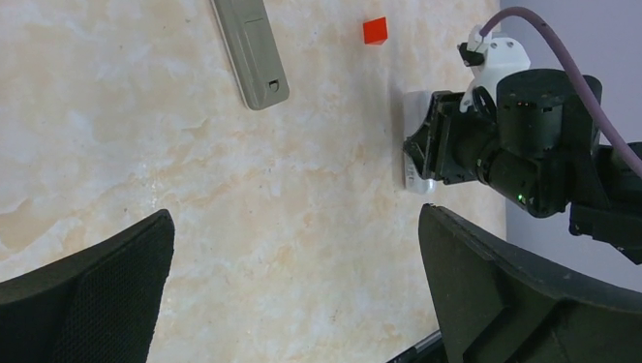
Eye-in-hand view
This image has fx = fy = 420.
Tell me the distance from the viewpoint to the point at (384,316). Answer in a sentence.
As far as I can tell, the point at (384,316) is 55.5 centimetres from the camera.
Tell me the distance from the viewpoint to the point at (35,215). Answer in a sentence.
As far as I can tell, the point at (35,215) is 27.2 centimetres from the camera.
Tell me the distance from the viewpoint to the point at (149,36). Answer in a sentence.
As far as I can tell, the point at (149,36) is 32.1 centimetres from the camera.
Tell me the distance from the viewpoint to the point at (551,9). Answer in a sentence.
As far as I can tell, the point at (551,9) is 78.4 centimetres from the camera.
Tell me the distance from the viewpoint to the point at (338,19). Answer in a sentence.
As far as I can tell, the point at (338,19) is 47.5 centimetres from the camera.
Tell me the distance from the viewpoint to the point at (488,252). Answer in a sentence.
As far as I can tell, the point at (488,252) is 11.1 centimetres from the camera.
